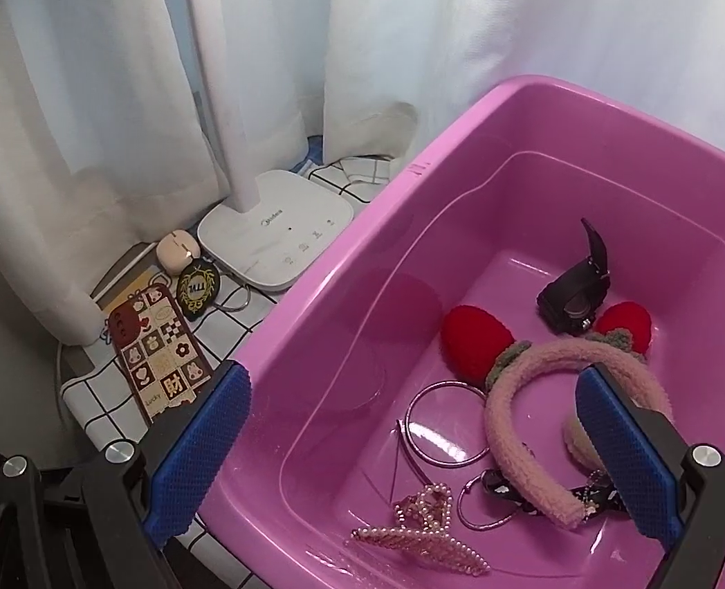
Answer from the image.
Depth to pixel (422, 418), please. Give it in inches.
roughly 12.4 inches
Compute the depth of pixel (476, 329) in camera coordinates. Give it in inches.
roughly 12.7 inches
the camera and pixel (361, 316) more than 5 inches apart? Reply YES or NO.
YES
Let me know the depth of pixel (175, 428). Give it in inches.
roughly 3.3 inches
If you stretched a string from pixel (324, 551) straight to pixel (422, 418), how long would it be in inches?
roughly 7.0 inches
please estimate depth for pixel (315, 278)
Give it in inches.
roughly 6.8 inches
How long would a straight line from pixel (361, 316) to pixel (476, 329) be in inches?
roughly 5.7 inches
